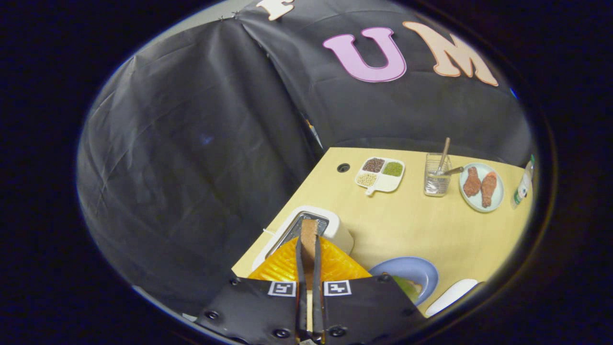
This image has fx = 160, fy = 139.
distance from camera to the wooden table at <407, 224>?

In this image, the depth of the wooden table at <407, 224> is roughly 13.8 inches.

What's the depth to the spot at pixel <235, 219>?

The range from the camera to the spot at pixel <235, 219> is 24.0 inches.

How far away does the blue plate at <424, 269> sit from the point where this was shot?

From where the picture was taken, the blue plate at <424, 269> is about 8.6 inches away.

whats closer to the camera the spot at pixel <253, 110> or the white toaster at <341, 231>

In this photo, of the spot at pixel <253, 110> and the white toaster at <341, 231>, the one closer to the camera is the white toaster at <341, 231>.

